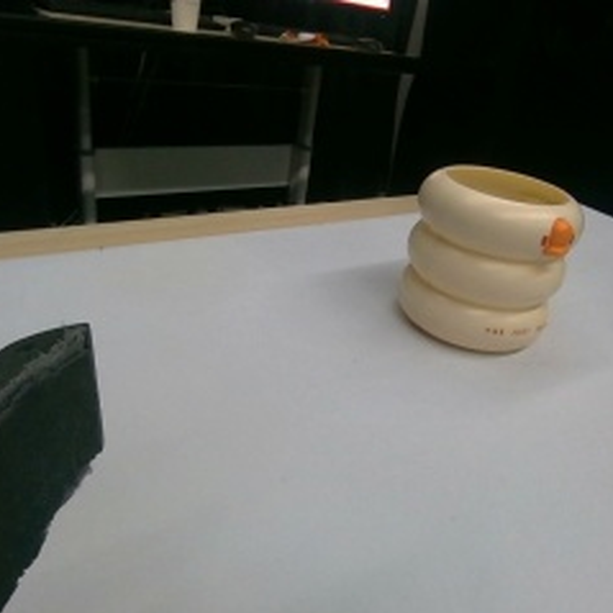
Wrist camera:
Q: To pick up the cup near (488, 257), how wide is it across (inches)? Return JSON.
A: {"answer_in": 3.8}
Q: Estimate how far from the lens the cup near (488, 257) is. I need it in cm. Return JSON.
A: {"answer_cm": 32.8}
